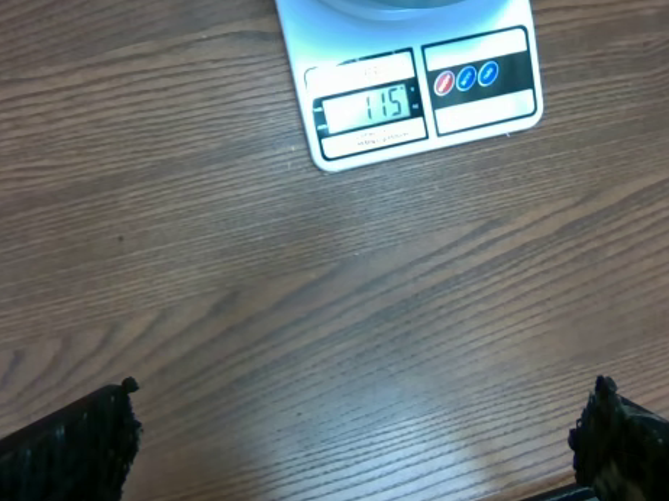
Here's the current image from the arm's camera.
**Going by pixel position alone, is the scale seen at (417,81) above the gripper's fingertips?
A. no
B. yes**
B

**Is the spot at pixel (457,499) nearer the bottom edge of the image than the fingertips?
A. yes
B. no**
A

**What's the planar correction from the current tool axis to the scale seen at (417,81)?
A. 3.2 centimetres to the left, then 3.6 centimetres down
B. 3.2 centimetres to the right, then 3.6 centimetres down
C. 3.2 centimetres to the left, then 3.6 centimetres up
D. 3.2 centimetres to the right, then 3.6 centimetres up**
D

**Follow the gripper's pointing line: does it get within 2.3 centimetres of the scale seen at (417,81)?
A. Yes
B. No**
B

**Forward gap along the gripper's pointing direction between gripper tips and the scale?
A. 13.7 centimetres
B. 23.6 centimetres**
B

